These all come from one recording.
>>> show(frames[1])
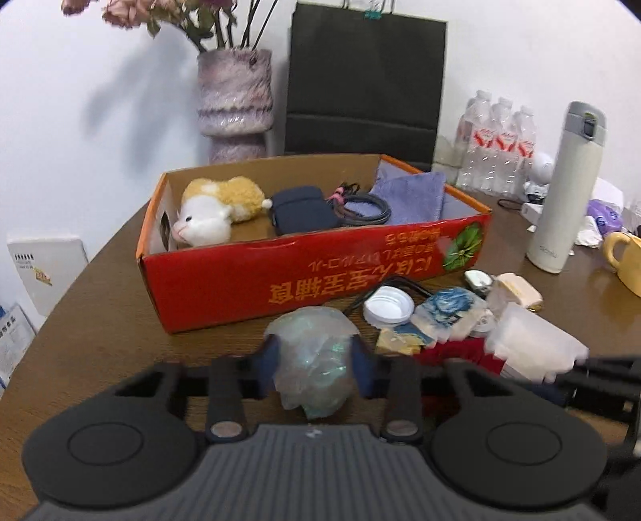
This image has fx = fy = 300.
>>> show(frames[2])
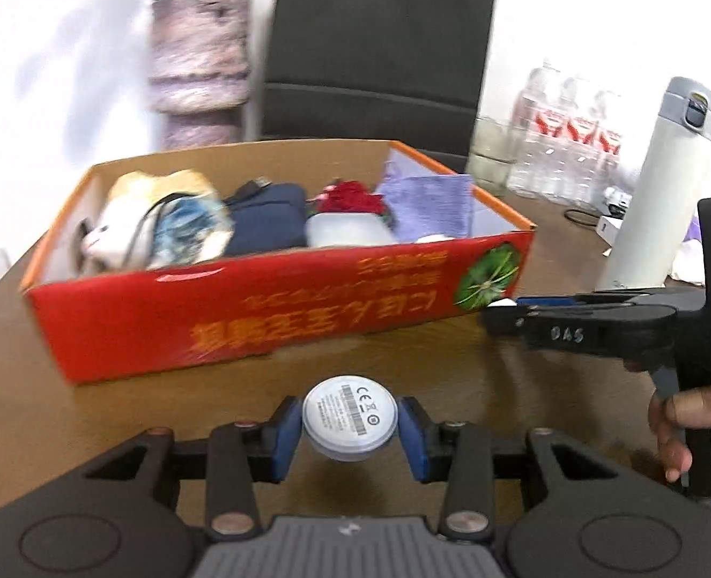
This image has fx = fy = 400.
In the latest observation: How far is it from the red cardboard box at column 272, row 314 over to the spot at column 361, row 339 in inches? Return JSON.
{"result_in": 2.7}
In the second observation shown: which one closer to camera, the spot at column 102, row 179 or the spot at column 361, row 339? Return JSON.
{"result": "spot at column 361, row 339"}
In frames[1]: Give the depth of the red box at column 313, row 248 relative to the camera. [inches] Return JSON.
{"result_in": 8.2}
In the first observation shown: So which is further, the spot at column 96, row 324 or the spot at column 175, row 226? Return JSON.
{"result": "spot at column 175, row 226"}
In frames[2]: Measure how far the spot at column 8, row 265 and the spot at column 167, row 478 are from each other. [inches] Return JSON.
{"result_in": 34.4}
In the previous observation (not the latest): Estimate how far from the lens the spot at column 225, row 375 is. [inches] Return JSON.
{"result_in": 3.4}
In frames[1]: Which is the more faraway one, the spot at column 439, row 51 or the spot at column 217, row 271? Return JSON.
{"result": "spot at column 439, row 51"}
